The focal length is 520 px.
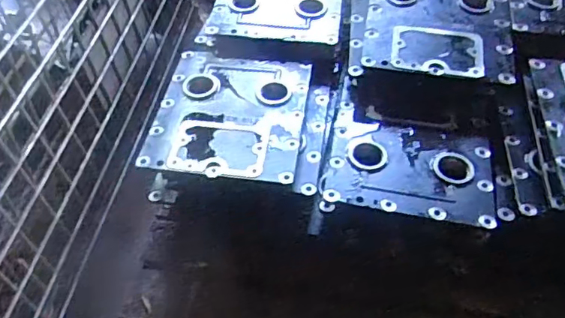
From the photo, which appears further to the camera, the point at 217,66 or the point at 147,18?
the point at 147,18

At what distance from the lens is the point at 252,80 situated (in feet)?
2.683

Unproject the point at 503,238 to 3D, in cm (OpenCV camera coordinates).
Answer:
(29.6, 10.6, 72.1)

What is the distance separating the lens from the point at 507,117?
78.9cm

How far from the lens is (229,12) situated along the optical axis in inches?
34.51

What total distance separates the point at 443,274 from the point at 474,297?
0.048 meters

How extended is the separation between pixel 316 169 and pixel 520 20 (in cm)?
41.9

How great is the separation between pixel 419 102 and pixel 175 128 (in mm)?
359

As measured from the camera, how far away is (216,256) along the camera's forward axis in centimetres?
82.5

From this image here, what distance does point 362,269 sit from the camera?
789 mm

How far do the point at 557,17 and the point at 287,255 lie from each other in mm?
559

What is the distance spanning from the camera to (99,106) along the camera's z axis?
2.603 ft

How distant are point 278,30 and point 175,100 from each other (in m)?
0.215

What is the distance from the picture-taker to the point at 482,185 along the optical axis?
709 millimetres

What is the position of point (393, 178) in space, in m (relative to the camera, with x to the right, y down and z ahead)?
(0.150, 0.026, 0.718)

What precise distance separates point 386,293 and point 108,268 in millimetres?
447

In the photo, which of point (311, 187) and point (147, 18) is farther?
point (147, 18)

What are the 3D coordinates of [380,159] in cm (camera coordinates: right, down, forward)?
(13.7, 0.0, 74.1)

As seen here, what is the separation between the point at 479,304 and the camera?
2.433 feet

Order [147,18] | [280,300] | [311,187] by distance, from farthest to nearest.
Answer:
[147,18] > [280,300] > [311,187]

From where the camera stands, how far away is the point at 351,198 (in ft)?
2.270

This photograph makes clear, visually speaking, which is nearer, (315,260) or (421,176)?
(421,176)

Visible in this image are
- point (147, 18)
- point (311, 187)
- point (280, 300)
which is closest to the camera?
point (311, 187)
